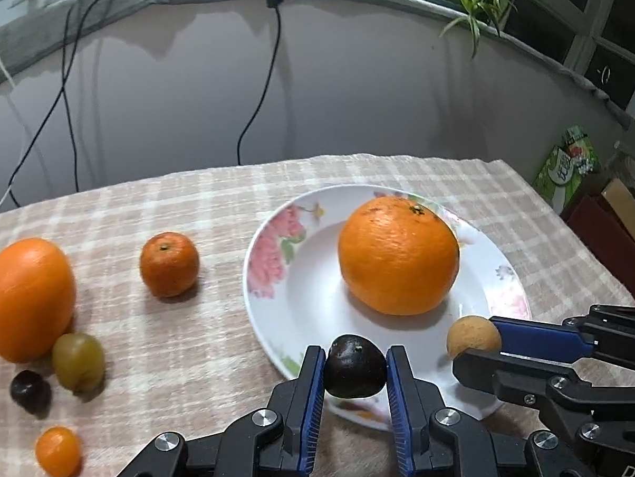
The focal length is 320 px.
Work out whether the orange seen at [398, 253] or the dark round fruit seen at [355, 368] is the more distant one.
the orange
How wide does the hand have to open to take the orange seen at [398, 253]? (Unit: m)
0.069 m
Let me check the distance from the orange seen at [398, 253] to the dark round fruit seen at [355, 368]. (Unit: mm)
72 mm
